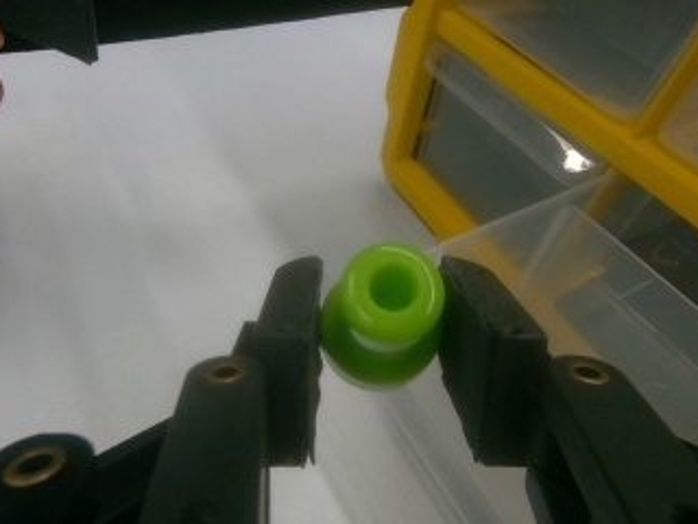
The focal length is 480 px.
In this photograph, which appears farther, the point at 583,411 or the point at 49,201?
the point at 49,201

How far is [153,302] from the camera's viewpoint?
9.70 inches

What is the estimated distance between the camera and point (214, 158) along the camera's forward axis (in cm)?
32.7

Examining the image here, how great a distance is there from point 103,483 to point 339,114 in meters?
0.353

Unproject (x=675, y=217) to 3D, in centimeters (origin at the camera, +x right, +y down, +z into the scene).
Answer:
(12.7, -1.7, 18.6)

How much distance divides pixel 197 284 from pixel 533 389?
8.52 inches

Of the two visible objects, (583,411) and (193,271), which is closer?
(583,411)

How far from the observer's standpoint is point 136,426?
0.672 feet

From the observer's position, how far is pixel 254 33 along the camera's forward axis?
44.7 centimetres

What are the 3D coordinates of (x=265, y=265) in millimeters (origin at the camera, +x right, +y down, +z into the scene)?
(-48, 2, 272)

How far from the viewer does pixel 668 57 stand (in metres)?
0.172

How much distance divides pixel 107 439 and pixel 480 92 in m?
0.236

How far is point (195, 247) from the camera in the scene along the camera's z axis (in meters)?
0.274

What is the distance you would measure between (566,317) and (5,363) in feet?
0.835

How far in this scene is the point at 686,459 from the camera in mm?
53

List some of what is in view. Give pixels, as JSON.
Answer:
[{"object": "small green spool", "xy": [384, 313]}]

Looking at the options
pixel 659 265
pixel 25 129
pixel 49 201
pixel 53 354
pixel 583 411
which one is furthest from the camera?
pixel 25 129

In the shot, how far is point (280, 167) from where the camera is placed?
329 mm
